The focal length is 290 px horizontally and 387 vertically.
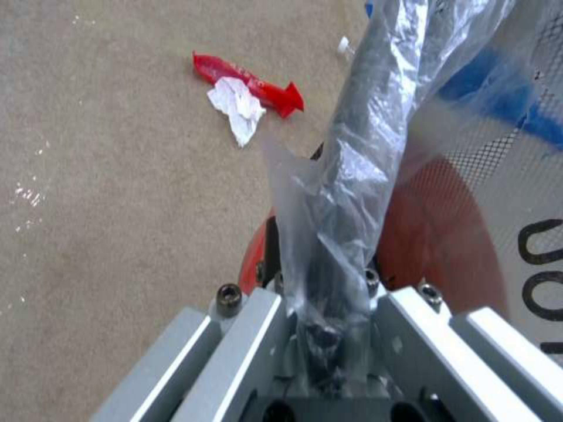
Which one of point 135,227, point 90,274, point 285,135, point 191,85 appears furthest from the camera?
point 285,135

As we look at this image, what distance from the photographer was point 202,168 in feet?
1.599

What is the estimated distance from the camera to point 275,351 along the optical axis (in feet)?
0.280

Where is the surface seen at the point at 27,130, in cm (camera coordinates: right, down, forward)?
(-34.4, -7.9, 39.1)

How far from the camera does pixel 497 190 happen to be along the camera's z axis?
0.636 ft

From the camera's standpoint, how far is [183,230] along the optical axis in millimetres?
436

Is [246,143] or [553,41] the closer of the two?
[553,41]

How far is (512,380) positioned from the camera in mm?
64

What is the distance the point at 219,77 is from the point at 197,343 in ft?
1.786

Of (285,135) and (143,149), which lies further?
(285,135)

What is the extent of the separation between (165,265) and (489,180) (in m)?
0.379

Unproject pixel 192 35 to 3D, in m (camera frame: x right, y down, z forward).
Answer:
(-0.181, -0.270, 0.595)

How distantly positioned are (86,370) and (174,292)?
11.6 centimetres

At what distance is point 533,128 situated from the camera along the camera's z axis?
6.59 inches

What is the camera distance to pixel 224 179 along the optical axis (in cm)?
49.9

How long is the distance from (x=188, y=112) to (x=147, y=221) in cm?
17.8

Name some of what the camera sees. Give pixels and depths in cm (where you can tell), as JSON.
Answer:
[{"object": "clear liner", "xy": [381, 117]}, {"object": "tissue", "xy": [238, 108], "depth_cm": 55.6}]

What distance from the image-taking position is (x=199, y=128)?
51.5cm
